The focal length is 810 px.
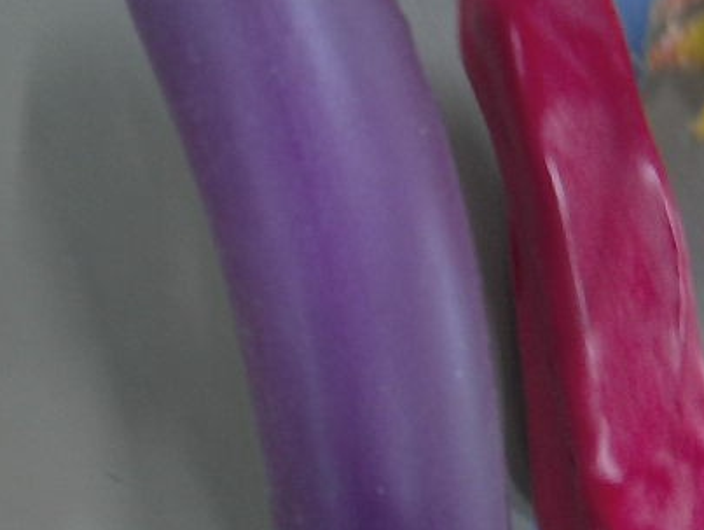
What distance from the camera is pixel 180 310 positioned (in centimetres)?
18.8

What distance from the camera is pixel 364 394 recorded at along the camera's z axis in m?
0.111

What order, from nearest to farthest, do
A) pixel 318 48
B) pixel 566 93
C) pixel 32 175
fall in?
pixel 318 48, pixel 566 93, pixel 32 175

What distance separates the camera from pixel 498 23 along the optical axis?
149 millimetres

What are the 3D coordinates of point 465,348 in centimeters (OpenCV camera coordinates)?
(1.6, 1.2, 11.6)

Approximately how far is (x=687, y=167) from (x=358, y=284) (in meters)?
0.118

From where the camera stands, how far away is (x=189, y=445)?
18.9cm

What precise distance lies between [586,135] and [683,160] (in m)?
0.056

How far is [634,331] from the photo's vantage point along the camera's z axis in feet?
0.520

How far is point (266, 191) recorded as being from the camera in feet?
0.367

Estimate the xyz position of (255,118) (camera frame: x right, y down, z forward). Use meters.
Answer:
(-0.013, -0.020, 0.111)

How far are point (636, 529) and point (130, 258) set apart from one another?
0.409ft

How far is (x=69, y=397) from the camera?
187 mm

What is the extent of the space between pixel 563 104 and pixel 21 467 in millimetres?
144

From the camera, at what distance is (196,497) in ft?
0.621

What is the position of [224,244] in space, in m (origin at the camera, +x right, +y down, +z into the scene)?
(-0.019, -0.003, 0.120)

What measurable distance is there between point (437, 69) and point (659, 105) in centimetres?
5.4

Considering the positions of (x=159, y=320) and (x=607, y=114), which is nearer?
(x=607, y=114)

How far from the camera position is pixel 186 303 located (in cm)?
18.9

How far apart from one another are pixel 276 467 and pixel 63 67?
0.113 meters

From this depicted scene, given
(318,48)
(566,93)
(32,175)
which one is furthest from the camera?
(32,175)

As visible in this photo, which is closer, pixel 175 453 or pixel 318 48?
pixel 318 48

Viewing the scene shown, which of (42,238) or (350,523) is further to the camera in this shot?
(42,238)
